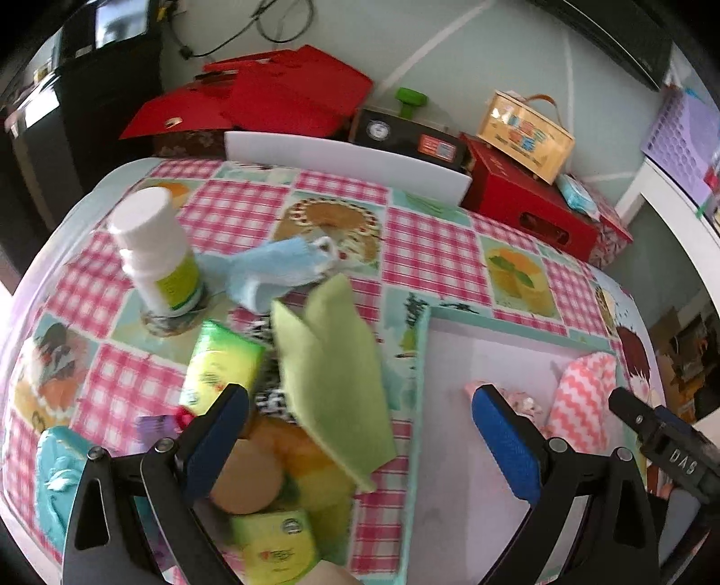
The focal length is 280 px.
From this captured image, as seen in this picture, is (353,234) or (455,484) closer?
(455,484)

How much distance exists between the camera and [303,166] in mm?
384

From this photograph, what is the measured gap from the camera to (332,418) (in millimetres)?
155

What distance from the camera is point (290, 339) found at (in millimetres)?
166

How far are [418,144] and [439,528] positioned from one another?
1.498ft

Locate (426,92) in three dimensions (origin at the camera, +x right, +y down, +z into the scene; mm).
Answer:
(161, -513, 490)

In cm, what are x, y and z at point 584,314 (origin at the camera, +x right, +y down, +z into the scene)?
(33.0, 0.8, 30.5)

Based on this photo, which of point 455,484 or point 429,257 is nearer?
point 455,484

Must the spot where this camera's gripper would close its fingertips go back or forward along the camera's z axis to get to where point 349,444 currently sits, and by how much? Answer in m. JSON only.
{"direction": "forward", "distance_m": 0.033}

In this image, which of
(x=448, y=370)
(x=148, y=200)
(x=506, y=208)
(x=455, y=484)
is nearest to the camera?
(x=148, y=200)

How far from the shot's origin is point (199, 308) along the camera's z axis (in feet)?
0.693

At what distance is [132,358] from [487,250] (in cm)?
40.2

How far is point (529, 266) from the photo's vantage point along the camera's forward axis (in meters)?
0.327

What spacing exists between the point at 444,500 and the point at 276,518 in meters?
0.115

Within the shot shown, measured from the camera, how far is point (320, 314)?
0.620 feet

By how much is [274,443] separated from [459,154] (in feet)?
1.467

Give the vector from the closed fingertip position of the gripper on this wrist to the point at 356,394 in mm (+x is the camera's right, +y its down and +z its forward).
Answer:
(-2, 24, 54)

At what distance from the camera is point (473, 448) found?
18.1 centimetres

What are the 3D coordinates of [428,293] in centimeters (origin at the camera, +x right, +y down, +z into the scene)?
(6.8, -1.5, 26.3)

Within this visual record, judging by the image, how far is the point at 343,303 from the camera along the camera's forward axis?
209mm

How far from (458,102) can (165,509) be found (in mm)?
764

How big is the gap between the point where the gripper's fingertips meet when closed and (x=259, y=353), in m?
0.061

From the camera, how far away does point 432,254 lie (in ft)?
0.970

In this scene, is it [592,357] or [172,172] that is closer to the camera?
[592,357]

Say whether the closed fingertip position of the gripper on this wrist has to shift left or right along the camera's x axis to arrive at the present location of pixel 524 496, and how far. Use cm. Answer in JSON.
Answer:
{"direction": "right", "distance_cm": 5.1}

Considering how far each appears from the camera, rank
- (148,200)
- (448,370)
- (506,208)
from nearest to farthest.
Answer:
(148,200)
(448,370)
(506,208)

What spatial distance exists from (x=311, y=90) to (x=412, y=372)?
42.4 centimetres
